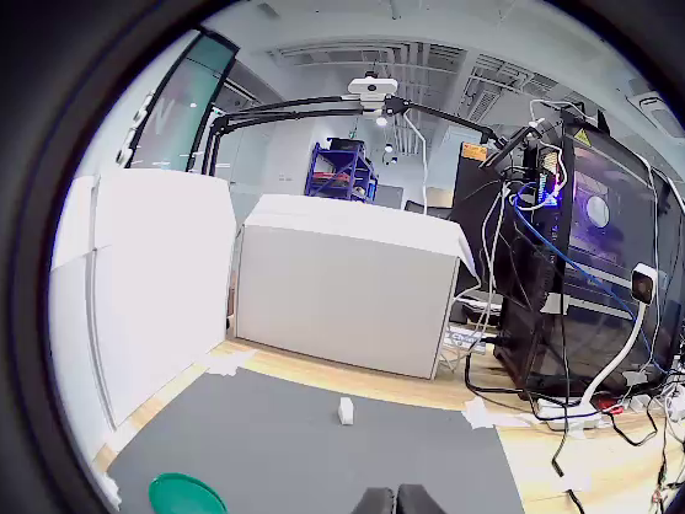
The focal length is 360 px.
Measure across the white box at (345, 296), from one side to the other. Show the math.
Real size ≈ 24.8 cm
Opposite edges: (333, 360), (364, 205)
Size in the image = √((364 - 333)² + (360 - 205)²) = 158 px
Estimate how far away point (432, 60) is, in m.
2.880
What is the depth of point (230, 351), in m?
0.497
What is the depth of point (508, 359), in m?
0.602
